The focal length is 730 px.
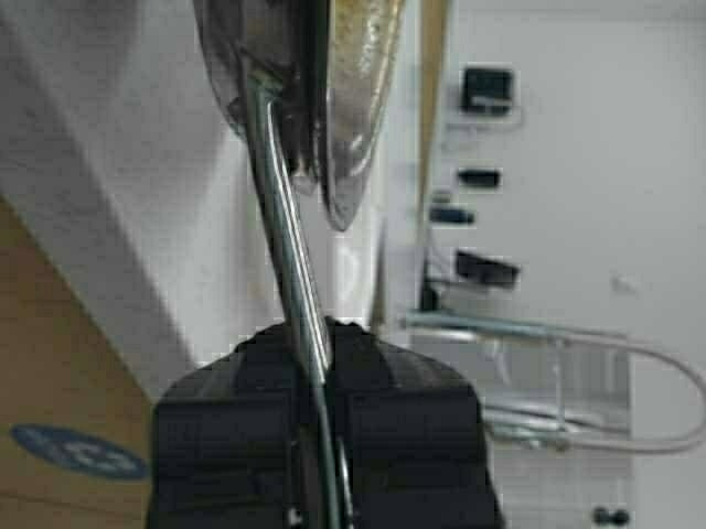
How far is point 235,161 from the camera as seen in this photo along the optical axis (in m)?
0.329

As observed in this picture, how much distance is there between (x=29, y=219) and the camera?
247mm

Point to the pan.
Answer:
[359,89]
